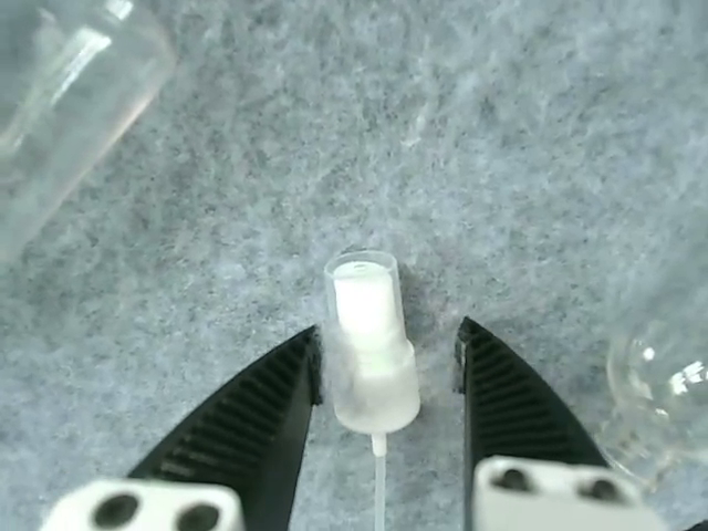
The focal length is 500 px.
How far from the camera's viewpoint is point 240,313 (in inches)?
5.29

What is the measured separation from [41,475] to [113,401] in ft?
0.150

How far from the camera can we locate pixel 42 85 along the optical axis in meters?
0.108

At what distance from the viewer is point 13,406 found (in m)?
0.151

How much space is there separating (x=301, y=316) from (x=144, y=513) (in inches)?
2.74

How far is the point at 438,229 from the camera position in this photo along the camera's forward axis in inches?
4.81

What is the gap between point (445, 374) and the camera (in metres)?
0.143

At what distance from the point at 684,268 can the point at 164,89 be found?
131 millimetres

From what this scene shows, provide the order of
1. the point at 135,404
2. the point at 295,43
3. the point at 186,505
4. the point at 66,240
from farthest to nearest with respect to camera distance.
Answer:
1. the point at 135,404
2. the point at 66,240
3. the point at 295,43
4. the point at 186,505

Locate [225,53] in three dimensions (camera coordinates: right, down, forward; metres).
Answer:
(-0.027, -0.044, 0.105)

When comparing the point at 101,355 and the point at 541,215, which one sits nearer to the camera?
the point at 541,215

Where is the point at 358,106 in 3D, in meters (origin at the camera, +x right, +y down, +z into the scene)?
(0.001, -0.035, 0.109)

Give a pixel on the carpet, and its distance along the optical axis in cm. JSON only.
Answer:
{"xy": [498, 132], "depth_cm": 11.1}

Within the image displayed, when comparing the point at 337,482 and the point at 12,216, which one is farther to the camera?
the point at 337,482

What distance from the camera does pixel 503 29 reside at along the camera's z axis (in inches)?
4.01

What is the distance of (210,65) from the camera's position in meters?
0.106

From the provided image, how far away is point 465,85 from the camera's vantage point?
0.350 ft
